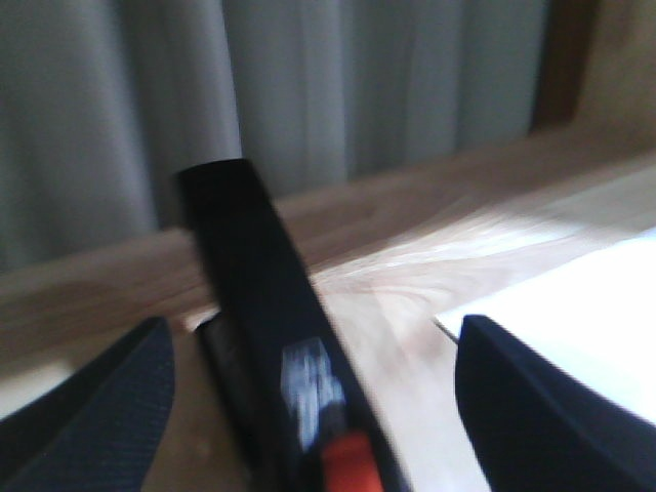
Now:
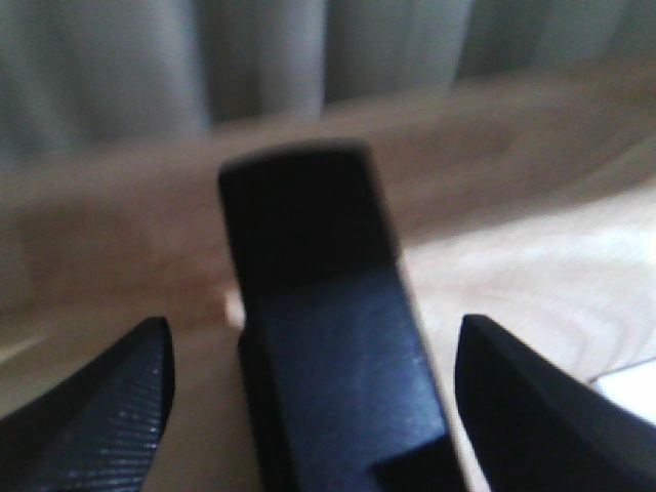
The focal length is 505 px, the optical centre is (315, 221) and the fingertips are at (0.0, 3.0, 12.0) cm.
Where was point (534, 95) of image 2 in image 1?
[390, 182]
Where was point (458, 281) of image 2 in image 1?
[345, 287]
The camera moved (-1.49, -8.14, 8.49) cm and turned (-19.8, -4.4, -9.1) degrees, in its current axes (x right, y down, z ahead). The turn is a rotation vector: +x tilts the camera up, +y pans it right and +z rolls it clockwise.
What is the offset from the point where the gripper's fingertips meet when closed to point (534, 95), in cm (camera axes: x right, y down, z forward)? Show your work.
In image 1: (390, 182)
Lens distortion: small
Without the rotation = (390, 182) rotated by (19.8, 4.4, 9.1) degrees = (460, 10)
Disparity in y = 10 - 95 = -85 px
Pixels from centre = 10 - 221 = -211 px
Depth = (focal length · move down - pixels from centre · move ahead) / disparity = (505 · (-8.14) - (-211) · 8.49) / (-85) = (-4110.7 - (-1791.39)) / (-85) = -2319.31 / (-85) = 27.3 cm
Right of the camera ≈ 11.7 cm
Down from the camera ≈ -6.7 cm
Offset = (right, down, depth) - fingertips = (11.7, -6.7, 27.3) - (0.0, 3.0, 12.0) = (11.7, -9.7, 15.3) cm
Between the fingers? no
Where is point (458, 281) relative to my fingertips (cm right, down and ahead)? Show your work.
In image 1: (345, 287)
Lens distortion: small
Without the rotation = (345, 287) rotated by (19.8, 4.4, 9.1) degrees = (388, 118)
Disparity in y = 118 - 281 = -163 px
Pixels from centre = 118 - 221 = -103 px
Depth = (focal length · move down - pixels from centre · move ahead) / disparity = (505 · (-8.14) - (-103) · 8.49) / (-163) = (-4110.7 - (-874.47)) / (-163) = -3236.23 / (-163) = 19.9 cm
Right of the camera = (x - centre x) · depth / focal length = (458 - 315) · 19.9 / 505 = 5.6 cm
Down from the camera = (y - centre y) · depth / focal length = (281 - 221) · 19.9 / 505 = 2.4 cm
Offset = (right, down, depth) - fingertips = (5.6, 2.4, 19.9) - (0.0, 3.0, 12.0) = (5.6, -0.6, 7.9) cm
Between the fingers? no
